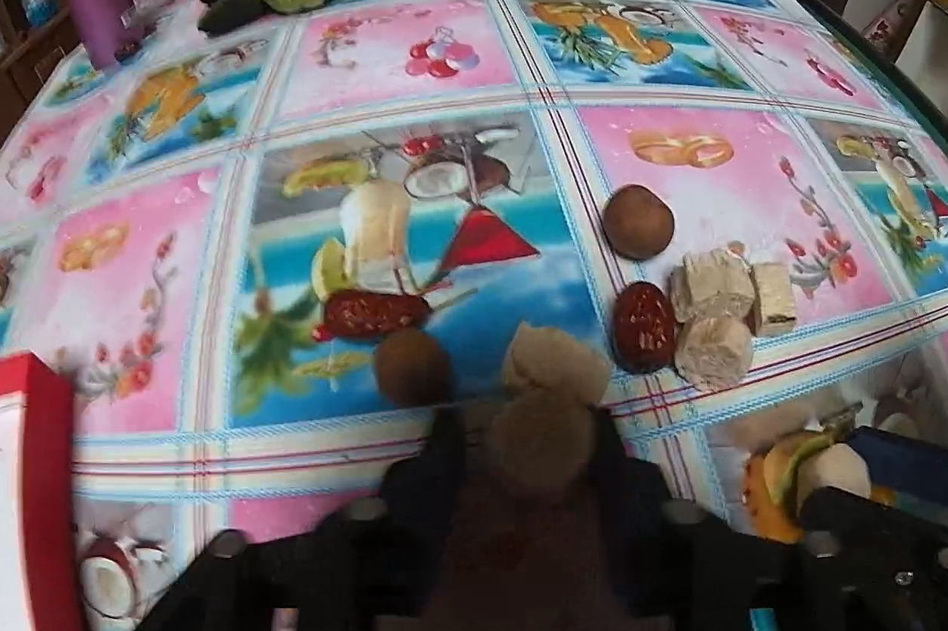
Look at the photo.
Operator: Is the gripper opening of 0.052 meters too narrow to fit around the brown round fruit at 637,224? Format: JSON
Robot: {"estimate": false}
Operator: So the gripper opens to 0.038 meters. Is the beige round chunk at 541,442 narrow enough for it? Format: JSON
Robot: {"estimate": true}
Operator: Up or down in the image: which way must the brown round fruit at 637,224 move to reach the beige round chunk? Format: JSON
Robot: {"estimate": "down"}
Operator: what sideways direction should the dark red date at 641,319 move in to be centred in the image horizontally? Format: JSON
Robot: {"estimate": "left"}
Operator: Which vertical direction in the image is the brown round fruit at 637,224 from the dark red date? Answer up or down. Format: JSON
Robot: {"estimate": "up"}
